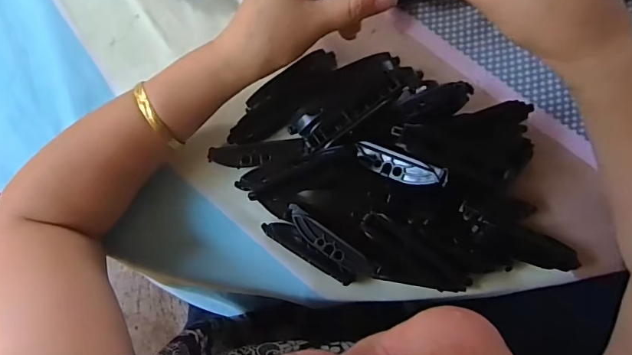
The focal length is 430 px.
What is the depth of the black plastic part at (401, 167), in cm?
30.2
